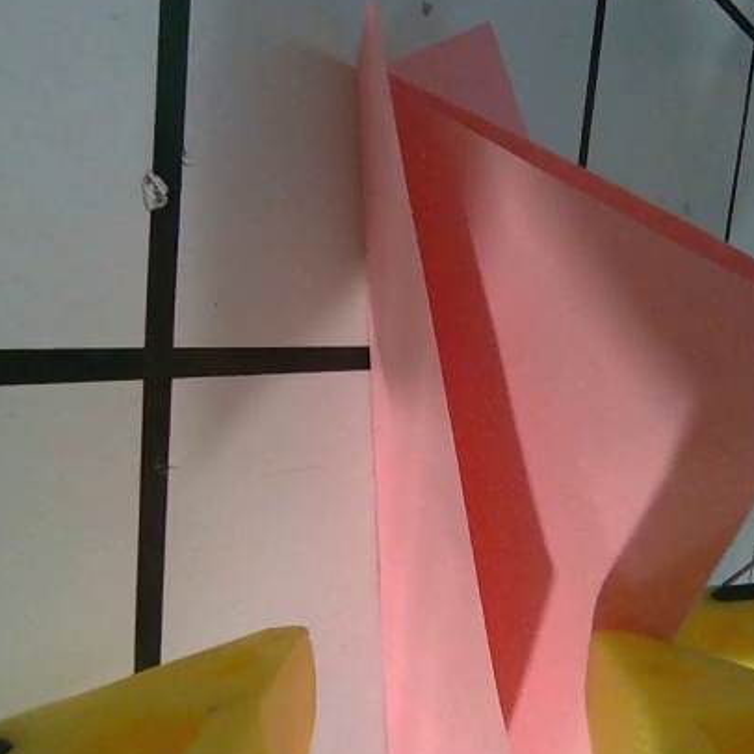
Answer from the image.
Operator: Fingertips to the paper at x=598, y=381: how far (m)? Round it. Digits only.
Robot: 0.04
